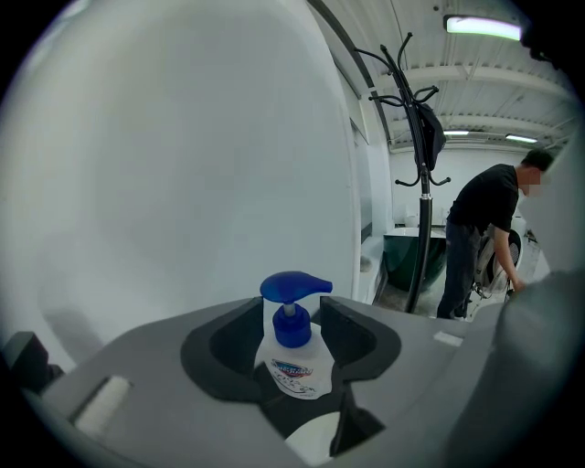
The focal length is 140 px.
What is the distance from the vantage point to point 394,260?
1233 mm

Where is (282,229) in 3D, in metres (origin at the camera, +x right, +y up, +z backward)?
(-0.015, 0.004, -0.192)

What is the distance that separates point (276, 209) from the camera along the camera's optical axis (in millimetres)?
181

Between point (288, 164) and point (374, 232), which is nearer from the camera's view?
point (288, 164)

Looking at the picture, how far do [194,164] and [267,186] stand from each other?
0.087 m

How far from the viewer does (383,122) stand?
7.743 feet

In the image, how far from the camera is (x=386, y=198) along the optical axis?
1.738 meters

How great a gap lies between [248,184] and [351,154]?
43.0 centimetres

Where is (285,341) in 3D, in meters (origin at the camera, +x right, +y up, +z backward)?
(-0.006, -0.086, -0.093)

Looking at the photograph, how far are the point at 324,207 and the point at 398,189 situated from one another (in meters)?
4.219

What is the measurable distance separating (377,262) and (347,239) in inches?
37.68

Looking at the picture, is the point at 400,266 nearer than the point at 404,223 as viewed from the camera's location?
Yes

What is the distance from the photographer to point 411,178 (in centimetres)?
293.0

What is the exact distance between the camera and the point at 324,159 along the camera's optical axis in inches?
10.86

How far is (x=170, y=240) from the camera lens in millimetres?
92

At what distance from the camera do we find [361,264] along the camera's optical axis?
3.341 ft

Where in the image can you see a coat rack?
(420, 164)

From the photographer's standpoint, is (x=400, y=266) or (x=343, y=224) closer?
(x=343, y=224)
